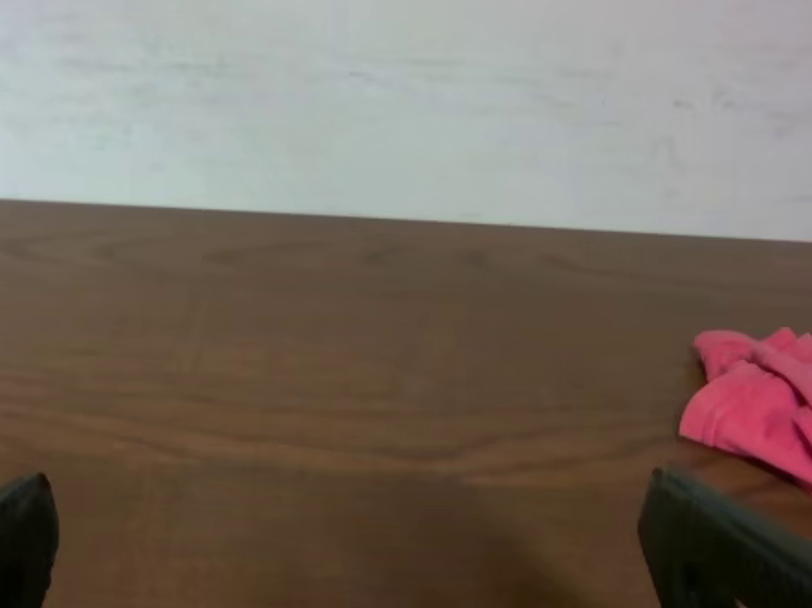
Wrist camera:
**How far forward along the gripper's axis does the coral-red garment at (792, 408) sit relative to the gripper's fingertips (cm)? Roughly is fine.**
Around 21 cm.

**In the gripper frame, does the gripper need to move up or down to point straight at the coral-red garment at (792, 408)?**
Down.

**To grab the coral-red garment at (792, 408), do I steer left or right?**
Right.

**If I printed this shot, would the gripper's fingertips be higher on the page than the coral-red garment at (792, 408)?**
No.

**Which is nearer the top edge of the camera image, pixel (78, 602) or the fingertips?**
The fingertips.

